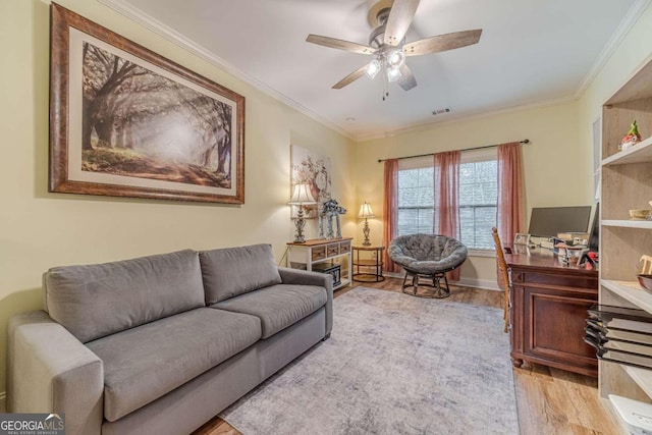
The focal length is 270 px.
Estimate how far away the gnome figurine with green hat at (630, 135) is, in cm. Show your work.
Edges: (636, 121), (620, 149)
Actual size ≈ 17.6 cm
Size in pixels = √((636 − 620)² + (149 − 121)²) = 32 px
Depth = focal length × actual size ÷ size in pixels = 270 × 17.6 ÷ 32 = 148.5 cm
